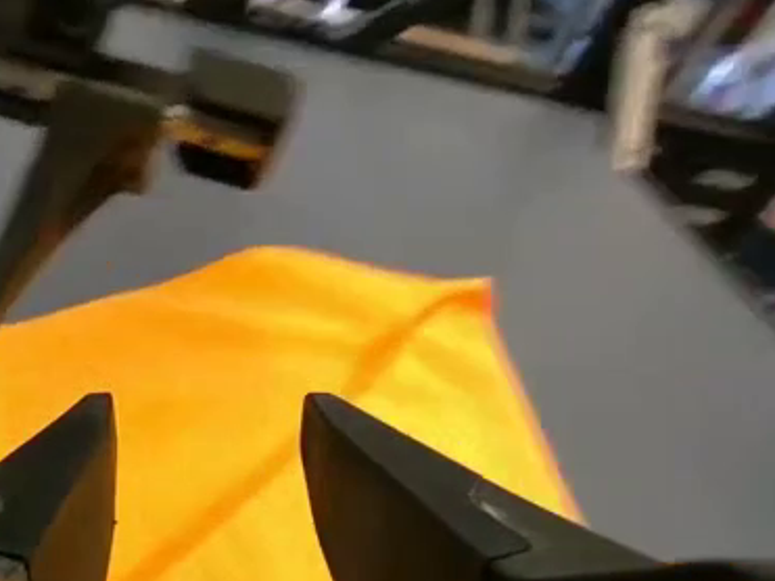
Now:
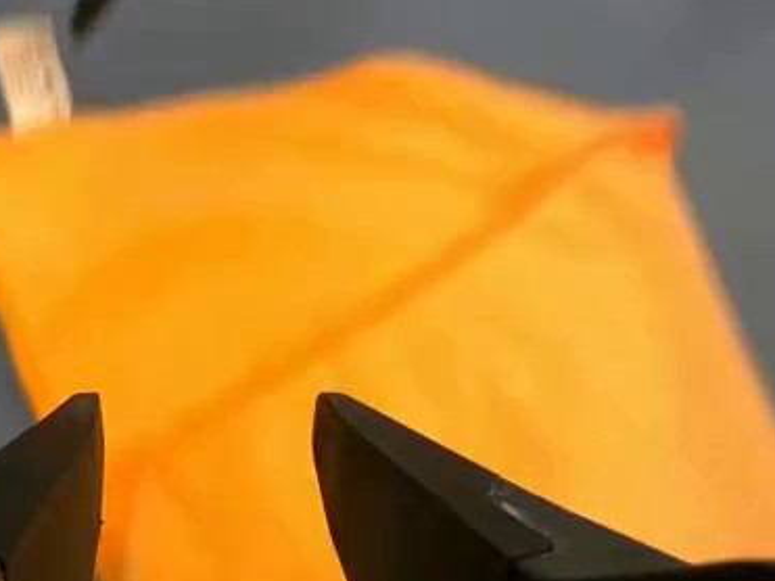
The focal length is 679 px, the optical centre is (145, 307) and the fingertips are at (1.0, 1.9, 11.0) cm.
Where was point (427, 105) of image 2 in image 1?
[292, 283]
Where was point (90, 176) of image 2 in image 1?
[10, 371]
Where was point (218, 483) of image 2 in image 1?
out of view
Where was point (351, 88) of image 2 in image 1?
[228, 273]
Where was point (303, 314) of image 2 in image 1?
[200, 486]
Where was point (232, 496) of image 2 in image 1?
out of view
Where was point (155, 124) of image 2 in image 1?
[68, 318]
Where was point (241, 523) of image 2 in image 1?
out of view
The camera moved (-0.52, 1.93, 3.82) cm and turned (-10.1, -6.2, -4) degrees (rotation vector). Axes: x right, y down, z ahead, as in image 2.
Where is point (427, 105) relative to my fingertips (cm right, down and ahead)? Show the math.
Same point in image 1: (292, 283)
Lens distortion: small
With the camera's turn undone = (292, 283) rotated by (10.1, 6.2, 4) degrees = (381, 172)
Disparity in y = 172 − 105 = 67 px
Pixels from centre = 172 − 307 = -135 px
Depth = (focal length × move down − pixels from centre × move ahead) / disparity = (679 × 1.93 − (-135) × 3.82) / 67 = (1310.47 − (-515.7)) / 67 = 1826.17 / 67 = 27.3 cm
Right of the camera = (x − centre x) × depth / focal length = (427 − 145) × 27.3 / 679 = 11.3 cm
Down from the camera = (y − centre y) × depth / focal length = (105 − 307) × 27.3 / 679 = -8.1 cm
Offset = (right, down, depth) − fingertips = (11.3, -8.1, 27.3) − (1.0, 1.9, 11.0) = (10.3, -10.0, 16.3) cm
If I closed now, would that point be between the fingertips? no
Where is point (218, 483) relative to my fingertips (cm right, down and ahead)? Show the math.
Same point in image 1: out of view, so can't triangulate
Estimated depth ≈ 15.9 cm
Right of the camera = (x − centre x) × depth / focal length = (218 − 145) × 15.9 / 679 = 1.7 cm
Down from the camera = (y − centre y) × depth / focal length = (483 − 307) × 15.9 / 679 = 4.1 cm
Offset = (right, down, depth) − fingertips = (1.7, 4.1, 15.9) − (1.0, 1.9, 11.0) = (0.7, 2.2, 4.9) cm
If I closed now, would that point be between the fingertips? no
